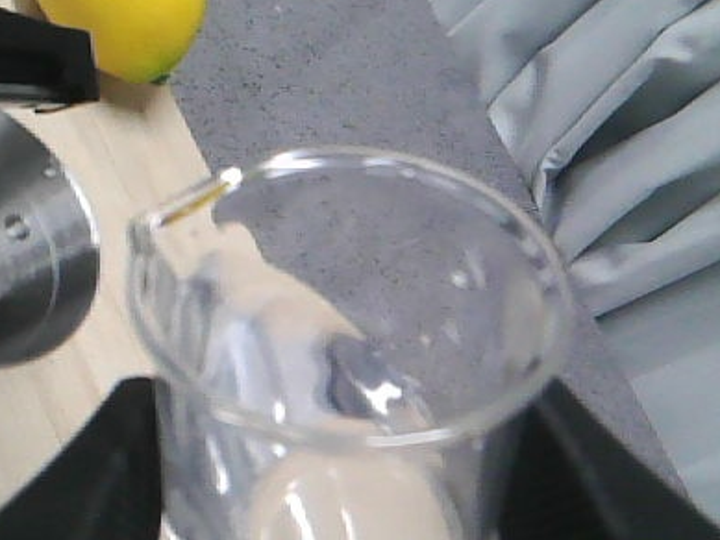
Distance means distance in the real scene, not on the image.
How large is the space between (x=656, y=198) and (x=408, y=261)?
501mm

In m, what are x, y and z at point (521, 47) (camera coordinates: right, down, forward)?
(0.116, -0.160, 0.642)

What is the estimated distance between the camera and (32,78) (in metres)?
0.204

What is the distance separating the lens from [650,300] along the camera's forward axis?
637 millimetres

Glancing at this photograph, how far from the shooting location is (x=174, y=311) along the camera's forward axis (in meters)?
0.117

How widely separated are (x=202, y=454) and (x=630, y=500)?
45mm

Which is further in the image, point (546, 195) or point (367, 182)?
point (546, 195)

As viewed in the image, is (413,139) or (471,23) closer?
(413,139)

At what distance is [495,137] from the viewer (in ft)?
2.124

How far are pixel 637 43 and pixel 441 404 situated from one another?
496 millimetres

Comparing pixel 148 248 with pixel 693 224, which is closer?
pixel 148 248

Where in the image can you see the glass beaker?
(347,385)

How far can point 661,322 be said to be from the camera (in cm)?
63.9

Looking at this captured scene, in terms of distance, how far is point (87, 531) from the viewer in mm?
83

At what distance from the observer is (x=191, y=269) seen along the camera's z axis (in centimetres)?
12.1

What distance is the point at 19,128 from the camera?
14.2cm

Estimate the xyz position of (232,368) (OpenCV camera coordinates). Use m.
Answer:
(-0.017, 0.013, 0.123)

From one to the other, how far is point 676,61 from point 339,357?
0.482m
